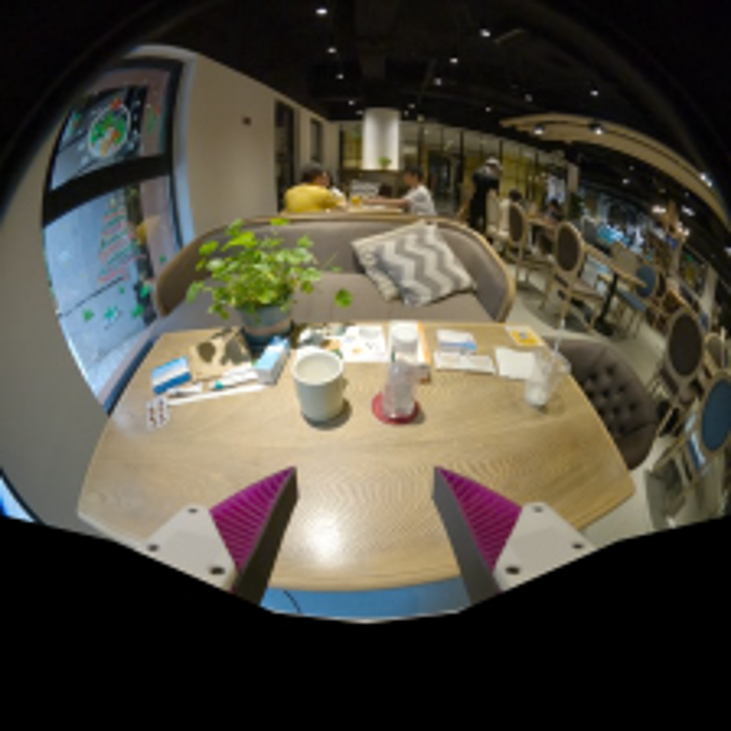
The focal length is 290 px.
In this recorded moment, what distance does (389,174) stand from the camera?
380.0cm

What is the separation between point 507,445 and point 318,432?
1.116 feet

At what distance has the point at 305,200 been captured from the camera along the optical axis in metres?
1.92

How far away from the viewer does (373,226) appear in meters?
1.45

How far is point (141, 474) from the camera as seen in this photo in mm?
366

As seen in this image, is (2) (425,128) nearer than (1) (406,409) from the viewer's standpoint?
No

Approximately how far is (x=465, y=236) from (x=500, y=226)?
2.42m

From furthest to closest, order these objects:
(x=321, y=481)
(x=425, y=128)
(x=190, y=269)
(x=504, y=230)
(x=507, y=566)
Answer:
(x=425, y=128) → (x=504, y=230) → (x=190, y=269) → (x=321, y=481) → (x=507, y=566)

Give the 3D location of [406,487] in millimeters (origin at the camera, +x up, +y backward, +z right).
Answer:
(-186, -401, 61)

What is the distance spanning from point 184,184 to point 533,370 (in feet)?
6.76

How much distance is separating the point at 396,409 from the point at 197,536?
17.10 inches

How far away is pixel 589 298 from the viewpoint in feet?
6.23

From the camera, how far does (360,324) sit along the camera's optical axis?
2.477ft

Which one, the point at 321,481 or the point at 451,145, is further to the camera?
the point at 451,145

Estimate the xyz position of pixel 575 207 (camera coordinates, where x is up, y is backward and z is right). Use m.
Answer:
(3.464, -4.166, 4.624)

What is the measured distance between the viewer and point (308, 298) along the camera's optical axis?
1305 mm

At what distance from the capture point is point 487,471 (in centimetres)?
41.7

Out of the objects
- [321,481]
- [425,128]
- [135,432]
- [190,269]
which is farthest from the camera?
[425,128]

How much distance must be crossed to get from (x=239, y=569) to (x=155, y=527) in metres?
0.43

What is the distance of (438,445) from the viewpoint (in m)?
0.46

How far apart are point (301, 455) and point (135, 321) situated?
1.47 metres

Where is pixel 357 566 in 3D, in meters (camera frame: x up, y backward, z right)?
(-0.264, -0.305, -0.011)

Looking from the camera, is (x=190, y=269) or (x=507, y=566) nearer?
(x=507, y=566)
